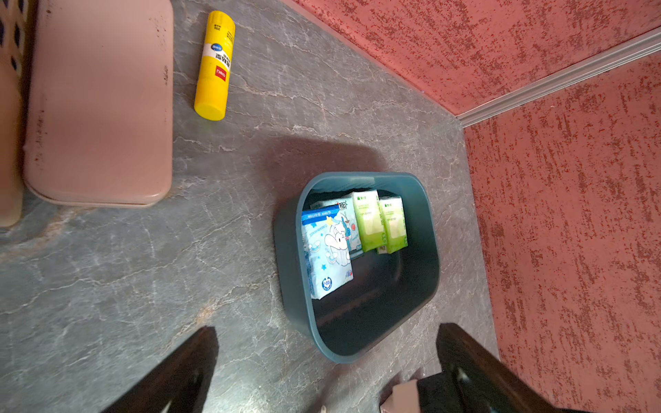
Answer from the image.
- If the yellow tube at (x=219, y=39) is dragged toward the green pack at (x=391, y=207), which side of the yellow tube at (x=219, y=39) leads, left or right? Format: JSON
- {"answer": "right"}
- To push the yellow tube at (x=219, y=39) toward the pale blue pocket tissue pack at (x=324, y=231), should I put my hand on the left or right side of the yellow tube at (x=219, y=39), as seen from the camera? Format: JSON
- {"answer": "left"}
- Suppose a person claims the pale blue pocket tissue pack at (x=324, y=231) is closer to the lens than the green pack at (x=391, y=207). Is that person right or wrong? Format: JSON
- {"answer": "right"}
